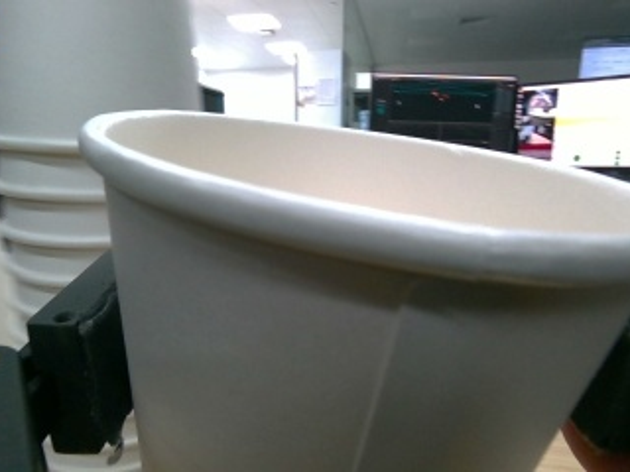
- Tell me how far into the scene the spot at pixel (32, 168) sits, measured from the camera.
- About 14.3 cm
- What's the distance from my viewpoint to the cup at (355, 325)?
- About 4.3 cm
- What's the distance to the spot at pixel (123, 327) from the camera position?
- About 6.4 cm
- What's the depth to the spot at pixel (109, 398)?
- About 6.8 cm
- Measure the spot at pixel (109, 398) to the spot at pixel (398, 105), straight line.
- About 187.8 cm
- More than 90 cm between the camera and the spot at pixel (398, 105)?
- Yes
